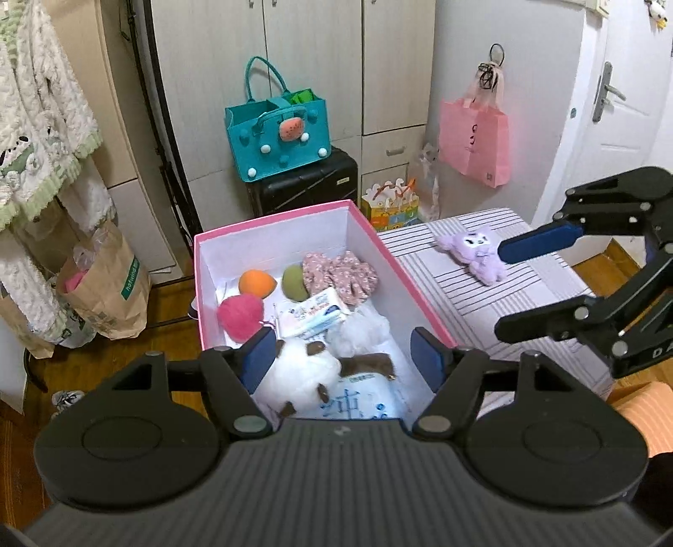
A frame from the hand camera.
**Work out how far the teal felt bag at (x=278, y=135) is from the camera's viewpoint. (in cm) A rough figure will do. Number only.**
83

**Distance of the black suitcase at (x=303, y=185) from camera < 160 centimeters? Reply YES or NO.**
YES

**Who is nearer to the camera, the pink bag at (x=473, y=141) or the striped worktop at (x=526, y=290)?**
striped worktop

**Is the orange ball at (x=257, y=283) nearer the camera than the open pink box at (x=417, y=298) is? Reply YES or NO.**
NO

